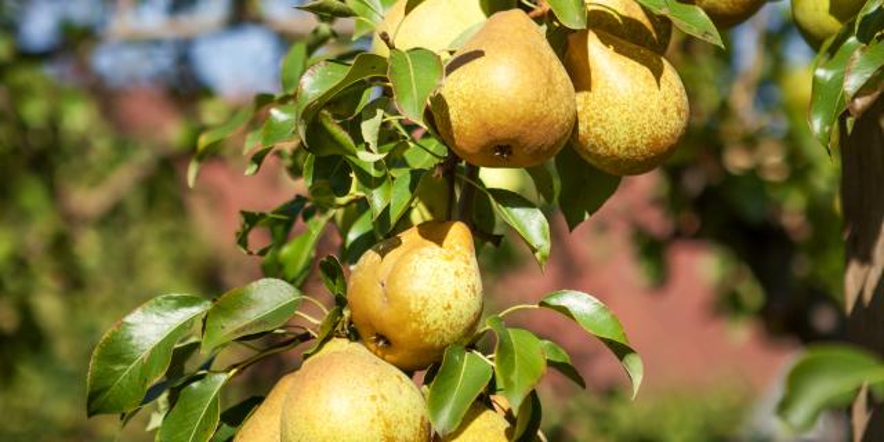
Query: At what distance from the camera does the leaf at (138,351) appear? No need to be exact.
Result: About 89 cm.
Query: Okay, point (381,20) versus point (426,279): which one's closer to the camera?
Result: Point (426,279).
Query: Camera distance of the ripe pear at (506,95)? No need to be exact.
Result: About 83 cm.
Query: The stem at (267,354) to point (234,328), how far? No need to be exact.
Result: About 3 cm.
